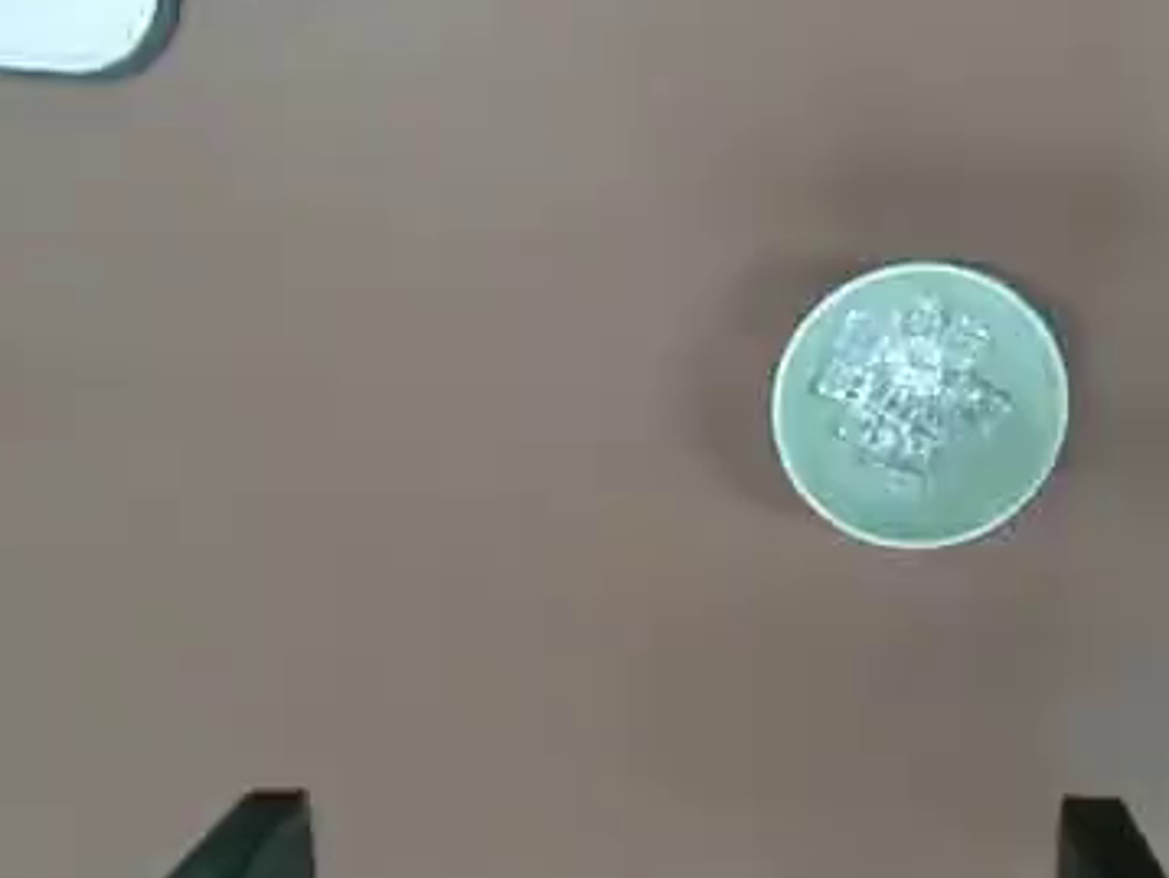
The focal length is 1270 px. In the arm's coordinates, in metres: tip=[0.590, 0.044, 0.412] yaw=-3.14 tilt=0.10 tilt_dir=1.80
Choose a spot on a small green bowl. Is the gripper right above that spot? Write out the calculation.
Small green bowl: at (991, 478)
Where the gripper would land: (735, 311)
Error right in the image ≈ 0.107 m
Error up in the image ≈ -0.063 m
Image right, in the arm's axes = (cos(yaw), sin(yaw)) = (cos(-3.14), sin(-3.14)) = (-1.000, -0.002)
Image up, in the arm's axes = (-sin(yaw), cos(yaw)) = (0.002, -1.000)
Move = error right · image right + error up · image up = 0.107 · (-1.000, -0.002) + (-0.063) · (0.002, -1.000) = (-0.107, 0.063) m
New position = tip + move = (0.590, 0.044) + (-0.107, 0.063) = (0.483, 0.107) m
Length of the move = √((-0.107)² + 0.063²) = 0.124 m
Lined up (within 0.02 m)? 0.124 ≥ 0.02, so no
